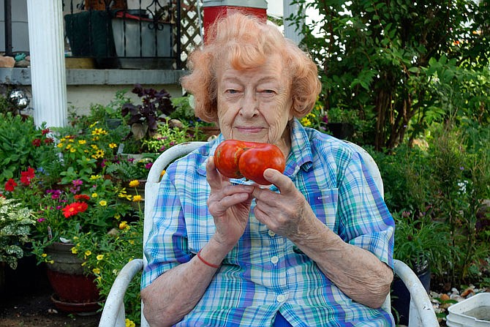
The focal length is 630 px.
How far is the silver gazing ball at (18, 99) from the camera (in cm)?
542.6
